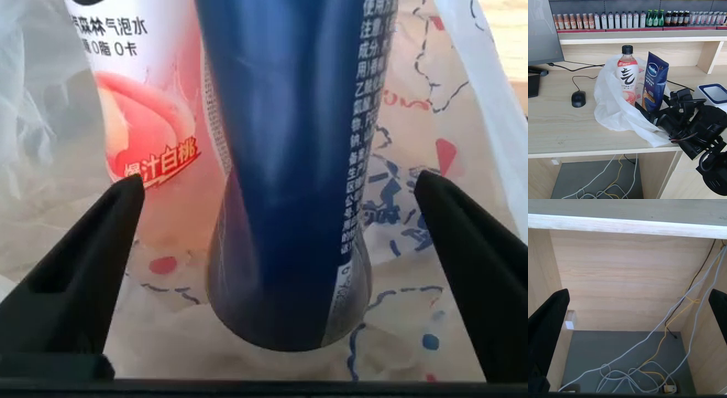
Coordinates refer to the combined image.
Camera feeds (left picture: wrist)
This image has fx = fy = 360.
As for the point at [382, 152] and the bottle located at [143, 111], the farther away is the point at [382, 152].
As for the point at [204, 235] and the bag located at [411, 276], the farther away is the point at [204, 235].
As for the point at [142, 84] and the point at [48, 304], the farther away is the point at [142, 84].
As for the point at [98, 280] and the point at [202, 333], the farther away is the point at [202, 333].
